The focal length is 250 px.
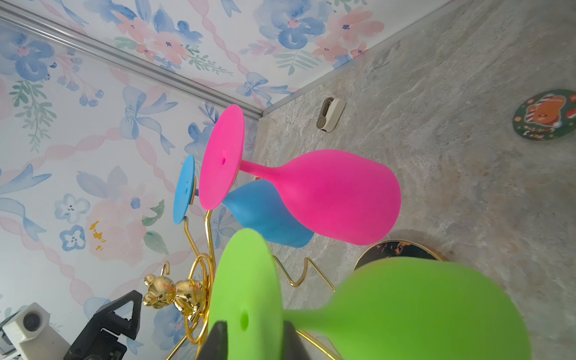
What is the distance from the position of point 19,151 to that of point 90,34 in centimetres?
32.1

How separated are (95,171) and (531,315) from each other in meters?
0.83

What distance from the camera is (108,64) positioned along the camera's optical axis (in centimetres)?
64.4

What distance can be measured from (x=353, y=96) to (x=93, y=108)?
65.1 centimetres

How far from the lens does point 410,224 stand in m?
0.38

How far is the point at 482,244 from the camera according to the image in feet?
1.02

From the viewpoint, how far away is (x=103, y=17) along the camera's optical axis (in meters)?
0.54

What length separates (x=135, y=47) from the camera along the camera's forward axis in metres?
0.63

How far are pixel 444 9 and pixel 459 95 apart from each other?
0.468 feet

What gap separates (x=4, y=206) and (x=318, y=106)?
0.76 metres

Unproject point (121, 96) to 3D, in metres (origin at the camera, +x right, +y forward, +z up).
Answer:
(-0.468, 0.658, 0.218)

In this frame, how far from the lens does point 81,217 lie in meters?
0.58

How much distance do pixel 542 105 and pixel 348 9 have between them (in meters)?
0.31

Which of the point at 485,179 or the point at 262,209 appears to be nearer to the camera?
the point at 262,209

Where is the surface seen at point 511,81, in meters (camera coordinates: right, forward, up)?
(0.254, 0.332, 0.104)

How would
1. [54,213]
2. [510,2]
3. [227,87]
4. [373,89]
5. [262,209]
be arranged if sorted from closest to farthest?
[262,209], [510,2], [373,89], [54,213], [227,87]

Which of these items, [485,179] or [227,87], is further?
[227,87]

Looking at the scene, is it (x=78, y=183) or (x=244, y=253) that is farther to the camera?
(x=78, y=183)

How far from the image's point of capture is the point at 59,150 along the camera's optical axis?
0.56m

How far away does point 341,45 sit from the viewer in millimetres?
545

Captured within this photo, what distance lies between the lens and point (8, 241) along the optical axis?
49.2 centimetres

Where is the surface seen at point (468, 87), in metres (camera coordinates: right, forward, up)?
(0.231, 0.367, 0.110)

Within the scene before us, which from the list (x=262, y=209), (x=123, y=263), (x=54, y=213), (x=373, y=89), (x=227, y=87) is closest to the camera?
(x=262, y=209)
